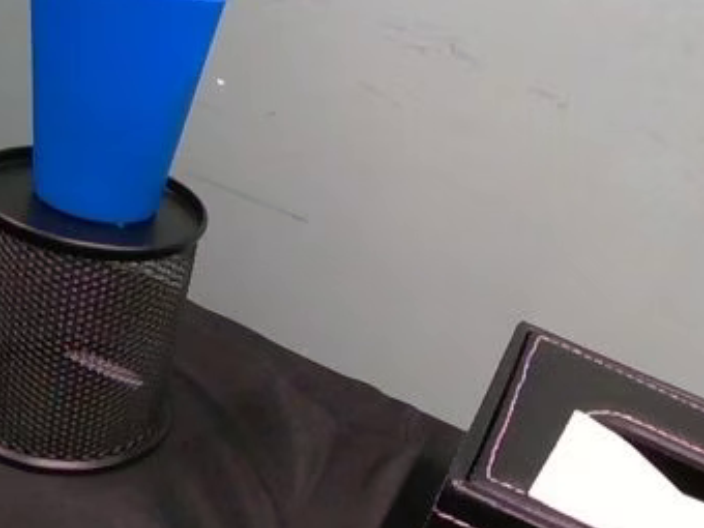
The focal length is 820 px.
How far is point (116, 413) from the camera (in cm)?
30.8
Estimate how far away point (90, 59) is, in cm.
24.9
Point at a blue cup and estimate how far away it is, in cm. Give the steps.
Location: (125, 21)
Edges: (34, 63), (186, 112)
Span in pixels = √((186 - 34)² + (112 - 63)²) = 160 px
Real span ≈ 5.0 cm
Distance from the camera = focal length × real span / span in pixels = 820 × 5.0 / 160 = 25.6 cm
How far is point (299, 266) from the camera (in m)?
0.745
